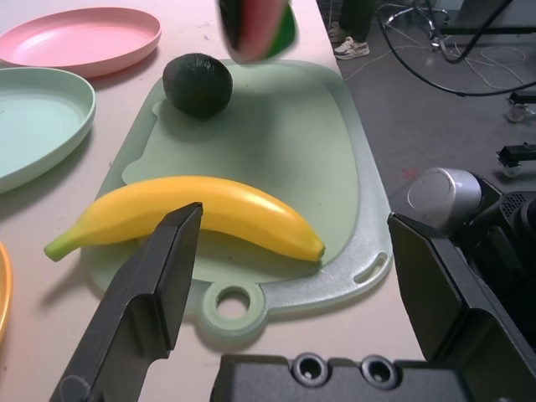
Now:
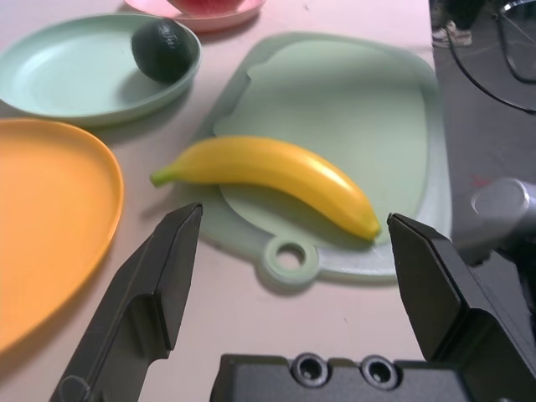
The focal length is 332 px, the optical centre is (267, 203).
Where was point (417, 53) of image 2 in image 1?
[324, 64]
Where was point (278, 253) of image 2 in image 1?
[219, 302]
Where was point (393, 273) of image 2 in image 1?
[348, 292]
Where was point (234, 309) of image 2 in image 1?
[178, 386]
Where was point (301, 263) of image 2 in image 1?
[247, 307]
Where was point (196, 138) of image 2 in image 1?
[104, 191]
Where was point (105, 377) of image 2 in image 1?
on the gripper
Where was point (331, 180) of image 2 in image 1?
[259, 206]
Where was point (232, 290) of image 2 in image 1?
[172, 362]
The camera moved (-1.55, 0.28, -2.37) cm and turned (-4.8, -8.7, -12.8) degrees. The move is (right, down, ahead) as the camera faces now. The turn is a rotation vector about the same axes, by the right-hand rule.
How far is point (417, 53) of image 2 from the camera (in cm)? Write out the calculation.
In image 1: (324, 64)
Lens distortion: small
Without the rotation = (324, 64) rotated by (4.8, 8.7, 12.8) degrees = (417, 46)
Shift in y = 46 - 53 = -7 px, too small to triangulate
Estimated depth ≈ 38.2 cm
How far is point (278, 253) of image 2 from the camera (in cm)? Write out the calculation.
In image 1: (219, 302)
Lens distortion: small
Without the rotation = (219, 302) rotated by (4.8, 8.7, 12.8) degrees = (253, 264)
Shift in x = 253 - 278 = -25 px
Pixels from centre = 253 - 267 = -14 px
Depth = (focal length * move right - pixels from centre * move ahead) / shift = (332 * (-1.55) - (-14) * (-2.37)) / (-25) = (-514.6 - 33.18) / (-25) = -547.78 / (-25) = 21.9 cm
